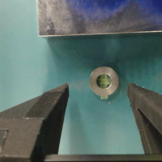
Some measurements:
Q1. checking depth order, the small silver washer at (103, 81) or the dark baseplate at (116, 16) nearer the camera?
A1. the dark baseplate

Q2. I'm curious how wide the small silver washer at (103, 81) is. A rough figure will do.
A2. 2 cm

